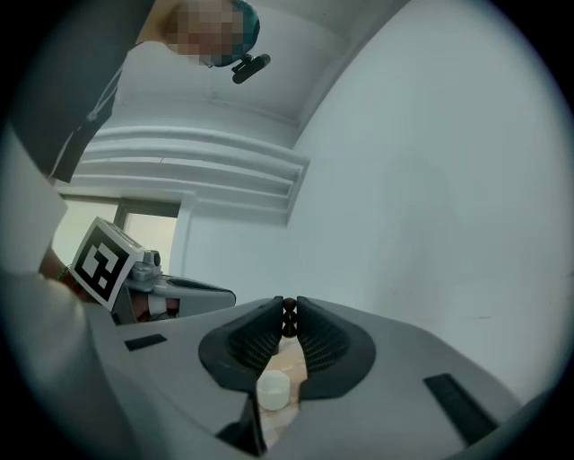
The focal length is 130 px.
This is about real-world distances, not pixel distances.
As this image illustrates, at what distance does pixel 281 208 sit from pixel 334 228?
0.84 meters

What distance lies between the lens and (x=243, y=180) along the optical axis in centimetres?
132.0

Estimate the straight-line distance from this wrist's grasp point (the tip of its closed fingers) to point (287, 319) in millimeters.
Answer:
24

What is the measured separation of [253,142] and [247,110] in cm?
118.4

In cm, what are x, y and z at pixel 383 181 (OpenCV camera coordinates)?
(37.1, -18.6, 44.9)

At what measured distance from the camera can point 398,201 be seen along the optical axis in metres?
0.39

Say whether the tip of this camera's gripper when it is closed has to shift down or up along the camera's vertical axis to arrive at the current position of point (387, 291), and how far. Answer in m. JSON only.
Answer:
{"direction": "down", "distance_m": 0.163}

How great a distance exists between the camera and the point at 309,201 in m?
0.99

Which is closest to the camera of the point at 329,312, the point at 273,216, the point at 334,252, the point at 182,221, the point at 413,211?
the point at 329,312

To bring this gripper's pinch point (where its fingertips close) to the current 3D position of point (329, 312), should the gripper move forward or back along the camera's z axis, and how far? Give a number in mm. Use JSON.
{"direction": "back", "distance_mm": 27}

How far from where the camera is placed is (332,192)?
2.470 feet

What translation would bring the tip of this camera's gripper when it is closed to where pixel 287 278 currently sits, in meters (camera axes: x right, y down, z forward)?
(0.000, 0.396, 1.079)

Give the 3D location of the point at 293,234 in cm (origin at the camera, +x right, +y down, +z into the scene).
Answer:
(4.8, 4.8, 118.6)

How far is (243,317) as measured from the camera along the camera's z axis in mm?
71

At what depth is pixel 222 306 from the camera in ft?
0.50

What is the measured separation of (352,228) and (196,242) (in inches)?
47.58

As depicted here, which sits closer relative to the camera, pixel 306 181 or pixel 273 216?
pixel 306 181

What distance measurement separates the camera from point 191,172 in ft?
3.68

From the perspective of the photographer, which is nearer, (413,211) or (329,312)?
(329,312)

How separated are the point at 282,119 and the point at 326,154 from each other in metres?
1.36

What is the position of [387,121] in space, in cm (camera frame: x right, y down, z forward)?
(42.2, -45.7, 40.4)

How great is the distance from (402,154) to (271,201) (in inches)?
47.94

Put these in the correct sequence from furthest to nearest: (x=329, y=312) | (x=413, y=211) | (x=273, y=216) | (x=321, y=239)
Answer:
(x=273, y=216)
(x=321, y=239)
(x=413, y=211)
(x=329, y=312)

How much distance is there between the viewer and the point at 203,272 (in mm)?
1025

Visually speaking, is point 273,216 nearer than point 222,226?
No

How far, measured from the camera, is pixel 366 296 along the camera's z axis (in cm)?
46.0

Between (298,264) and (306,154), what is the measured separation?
98.4 centimetres
